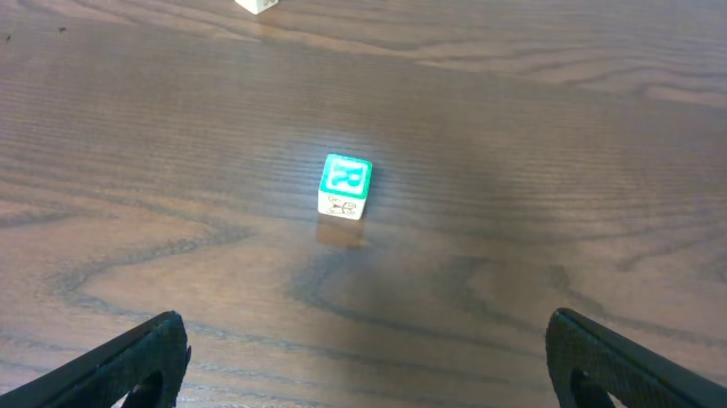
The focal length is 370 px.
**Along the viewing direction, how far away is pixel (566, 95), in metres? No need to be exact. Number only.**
0.34

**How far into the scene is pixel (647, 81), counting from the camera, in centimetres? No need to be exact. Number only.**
37

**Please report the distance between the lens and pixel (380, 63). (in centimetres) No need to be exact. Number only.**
33

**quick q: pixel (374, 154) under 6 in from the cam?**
No

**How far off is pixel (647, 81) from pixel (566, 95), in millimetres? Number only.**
99

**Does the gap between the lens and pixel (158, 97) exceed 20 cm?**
Yes

